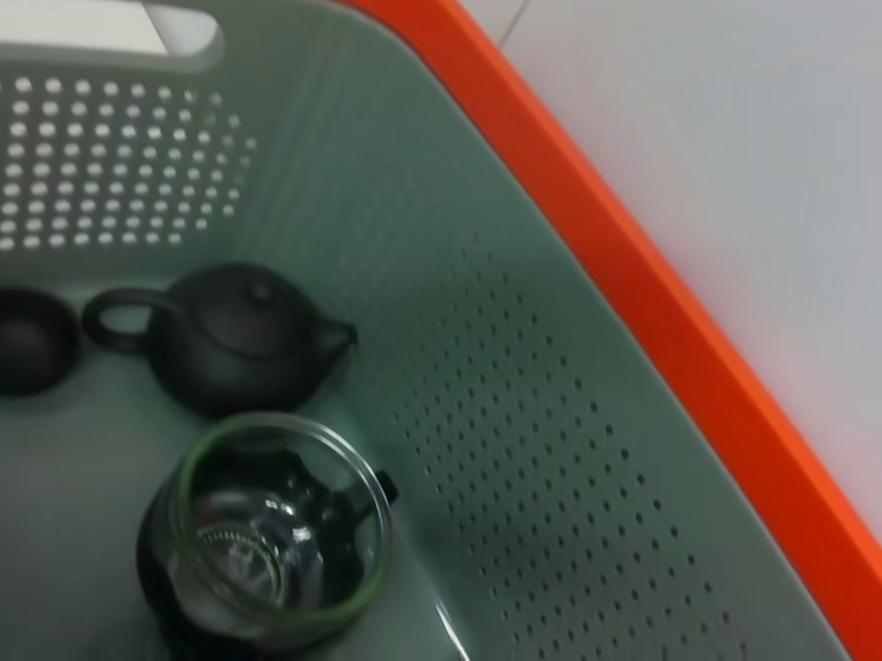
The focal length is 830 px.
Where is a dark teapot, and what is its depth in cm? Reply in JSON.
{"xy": [228, 338], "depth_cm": 35.8}
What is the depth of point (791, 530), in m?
0.252
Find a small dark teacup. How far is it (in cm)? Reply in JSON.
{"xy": [31, 340], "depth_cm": 34.9}
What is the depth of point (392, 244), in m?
0.365
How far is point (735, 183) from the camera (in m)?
0.302
